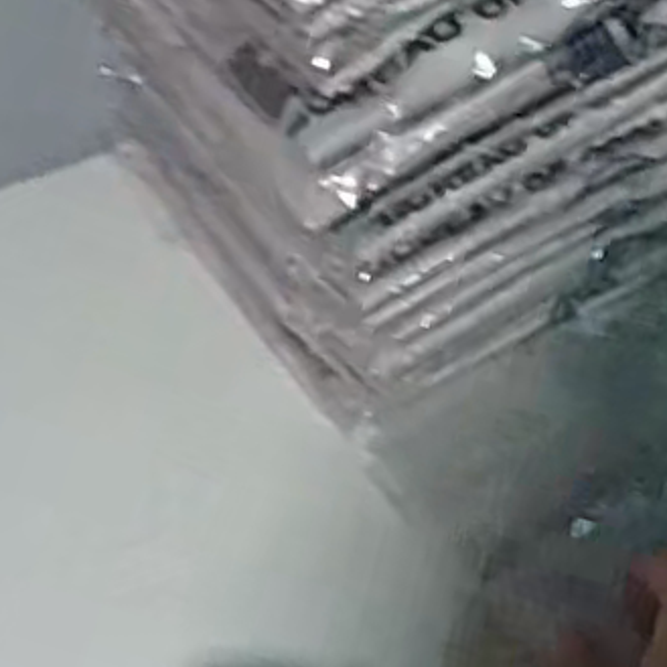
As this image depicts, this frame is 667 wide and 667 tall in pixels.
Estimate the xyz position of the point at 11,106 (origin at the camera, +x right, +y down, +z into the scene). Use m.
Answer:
(-0.195, -0.139, 0.825)

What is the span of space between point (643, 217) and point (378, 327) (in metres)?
0.134

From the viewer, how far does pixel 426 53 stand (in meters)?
0.466

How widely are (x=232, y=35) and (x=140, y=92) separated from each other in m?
0.178

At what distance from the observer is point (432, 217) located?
52.3cm

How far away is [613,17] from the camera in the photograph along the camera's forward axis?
0.494 meters

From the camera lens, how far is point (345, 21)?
44.5 cm

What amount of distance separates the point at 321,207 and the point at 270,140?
0.115 feet

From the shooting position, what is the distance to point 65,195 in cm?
69.1

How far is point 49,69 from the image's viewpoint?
2.707ft

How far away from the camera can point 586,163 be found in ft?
1.799

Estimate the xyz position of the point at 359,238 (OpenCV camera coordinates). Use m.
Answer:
(0.010, -0.036, 0.509)

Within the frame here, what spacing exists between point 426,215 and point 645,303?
156 mm

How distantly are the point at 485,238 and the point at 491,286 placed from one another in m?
0.026

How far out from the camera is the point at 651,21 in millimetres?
504

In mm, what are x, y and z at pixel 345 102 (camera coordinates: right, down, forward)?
(4, -80, 462)

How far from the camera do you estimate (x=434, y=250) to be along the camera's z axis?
0.533m
